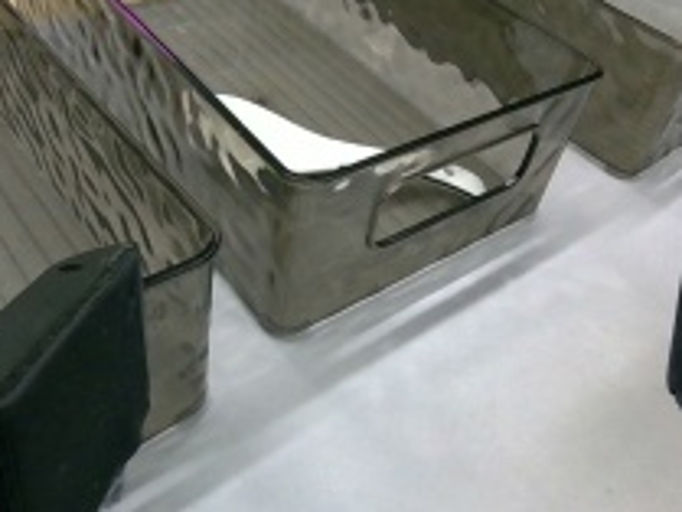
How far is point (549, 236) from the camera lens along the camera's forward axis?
320mm

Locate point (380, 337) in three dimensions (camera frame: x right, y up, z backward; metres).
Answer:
(0.015, -0.030, -0.266)

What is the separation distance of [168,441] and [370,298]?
9.4 cm

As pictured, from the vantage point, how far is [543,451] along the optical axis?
241 mm

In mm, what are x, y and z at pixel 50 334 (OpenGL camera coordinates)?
(-30, -8, -74)

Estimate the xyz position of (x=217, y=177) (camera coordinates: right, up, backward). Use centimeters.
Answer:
(-4.2, 2.7, -24.3)

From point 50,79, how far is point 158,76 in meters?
0.036

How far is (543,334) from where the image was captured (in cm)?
27.8

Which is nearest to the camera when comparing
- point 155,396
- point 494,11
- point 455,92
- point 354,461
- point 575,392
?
point 155,396

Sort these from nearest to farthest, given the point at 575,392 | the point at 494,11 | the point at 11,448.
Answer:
the point at 11,448 < the point at 575,392 < the point at 494,11

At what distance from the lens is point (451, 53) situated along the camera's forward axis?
1.114ft

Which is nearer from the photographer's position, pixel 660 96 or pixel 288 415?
pixel 288 415

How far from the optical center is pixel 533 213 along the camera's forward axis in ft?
1.080

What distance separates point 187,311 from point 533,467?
127 mm

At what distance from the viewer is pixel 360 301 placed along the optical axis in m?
0.275

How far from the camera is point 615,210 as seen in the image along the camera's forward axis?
33.9cm

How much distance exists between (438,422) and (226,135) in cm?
11.9

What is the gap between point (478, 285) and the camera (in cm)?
29.2

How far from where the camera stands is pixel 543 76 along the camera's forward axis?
0.986ft

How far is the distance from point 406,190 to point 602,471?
0.142 meters

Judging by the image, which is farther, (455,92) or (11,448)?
(455,92)

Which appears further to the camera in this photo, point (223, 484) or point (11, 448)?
point (223, 484)

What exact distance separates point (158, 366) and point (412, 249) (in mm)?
112
